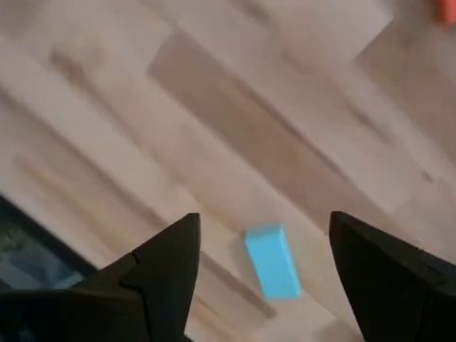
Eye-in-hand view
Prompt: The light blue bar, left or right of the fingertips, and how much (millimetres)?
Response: Right 17mm

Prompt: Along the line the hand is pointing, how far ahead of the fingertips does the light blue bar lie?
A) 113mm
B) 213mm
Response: A

